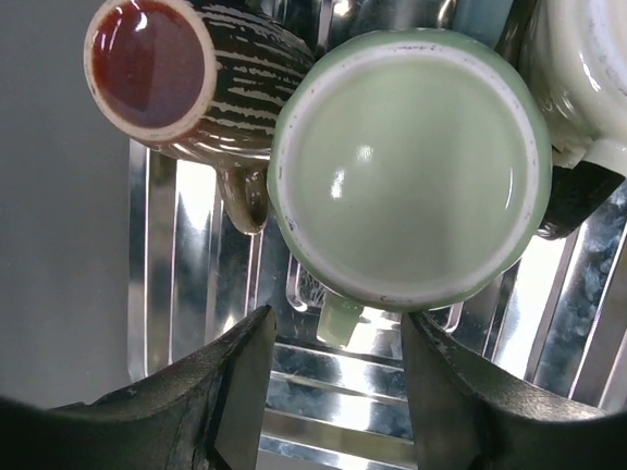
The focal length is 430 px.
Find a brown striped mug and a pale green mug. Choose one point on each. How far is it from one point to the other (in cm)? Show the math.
Brown striped mug: pixel (191, 79), depth ≈ 11.9 cm
Pale green mug: pixel (408, 183), depth ≈ 11.5 cm
Gap in the image plane ≈ 6.8 cm
Depth gap = 11.9 - 11.5 = 0.4 cm
Distance = sqrt(gap in the image plane^2 + depth gap^2) = sqrt(6.8^2 + 0.4^2) = 6.8 cm
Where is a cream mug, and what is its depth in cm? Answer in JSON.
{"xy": [626, 69], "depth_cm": 10.3}
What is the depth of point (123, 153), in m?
0.220
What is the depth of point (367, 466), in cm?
23.7
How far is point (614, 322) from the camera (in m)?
0.202
